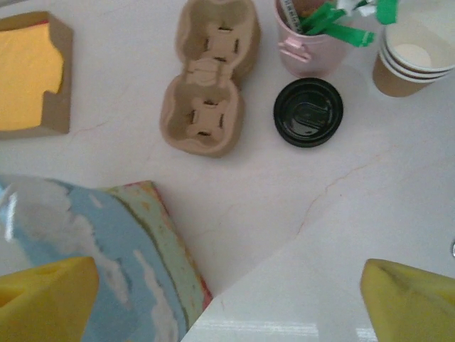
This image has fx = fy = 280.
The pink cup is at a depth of 0.335 m.
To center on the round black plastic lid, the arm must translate right.
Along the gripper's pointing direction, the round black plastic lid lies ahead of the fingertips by 0.316 m.
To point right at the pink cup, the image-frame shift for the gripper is up.
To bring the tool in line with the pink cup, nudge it right.
